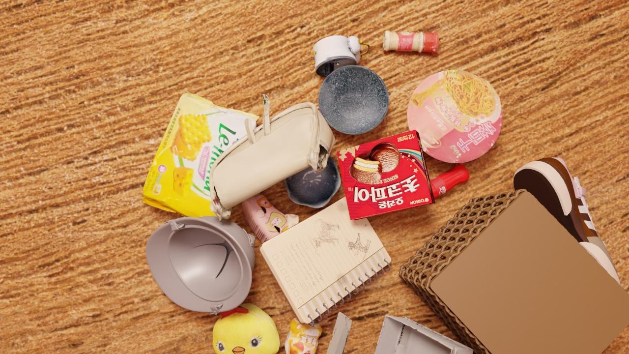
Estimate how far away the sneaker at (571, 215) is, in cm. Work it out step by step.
Opposite edges: (513, 183), (619, 281)
True span across the view: about 27.3 cm
Span in pixels = sqrt((619 - 513)^2 + (281 - 183)^2) = 144 px
Focal length: about 450 px
Distance = focal length * true span / span in pixels = 450 * 27.3 / 144 = 85.3 cm
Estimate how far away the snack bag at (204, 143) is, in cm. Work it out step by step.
Opposite edges: (219, 106), (174, 212)
True span across the view: about 22.6 cm
Span in pixels = sqrt((219 - 174)^2 + (212 - 106)^2) = 115 px
Distance = focal length * true span / span in pixels = 450 * 22.6 / 115 = 88.4 cm
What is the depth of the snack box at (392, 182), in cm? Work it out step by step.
Opposite edges: (342, 184), (426, 166)
True span across the view: about 15.8 cm
Span in pixels = sqrt((426 - 342)^2 + (184 - 166)^2) = 86 px
Distance = focal length * true span / span in pixels = 450 * 15.8 / 86 = 82.7 cm
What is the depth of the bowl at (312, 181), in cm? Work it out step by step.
Opposite edges: (290, 199), (340, 174)
True span across the view: about 10.8 cm
Span in pixels = sqrt((340 - 290)^2 + (199 - 174)^2) = 56 px
Distance = focal length * true span / span in pixels = 450 * 10.8 / 56 = 86.8 cm
